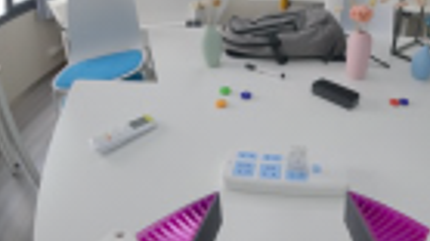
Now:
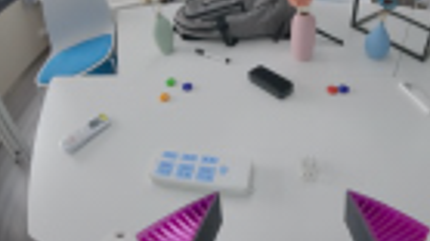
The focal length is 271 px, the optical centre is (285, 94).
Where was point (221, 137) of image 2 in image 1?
[297, 142]
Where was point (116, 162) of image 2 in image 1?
[169, 165]
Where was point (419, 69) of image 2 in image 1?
out of view
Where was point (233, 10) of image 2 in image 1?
[284, 29]
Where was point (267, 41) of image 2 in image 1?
[317, 62]
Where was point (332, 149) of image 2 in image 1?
[411, 151]
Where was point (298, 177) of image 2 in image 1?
[389, 176]
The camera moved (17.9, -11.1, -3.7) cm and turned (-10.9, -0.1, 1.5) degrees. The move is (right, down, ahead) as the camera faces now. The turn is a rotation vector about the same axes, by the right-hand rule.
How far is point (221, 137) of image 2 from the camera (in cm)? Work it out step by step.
In image 1: (297, 142)
Lens distortion: small
With the camera's turn undone = (297, 142) rotated by (10.9, 0.1, -1.5) degrees = (298, 90)
Shift in x = 298 - 221 = 77 px
Pixels from centre = 298 - 285 = 13 px
Depth = (focal length * move right - pixels from centre * move ahead) / shift = (271 * 17.9 - 13 * (-3.7)) / 77 = (4850.9 - (-48.1)) / 77 = 4899 / 77 = 63.6 cm
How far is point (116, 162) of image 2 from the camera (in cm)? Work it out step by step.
In image 1: (169, 165)
Lens distortion: too large to triangulate
Depth by eye ≈ 54.0 cm
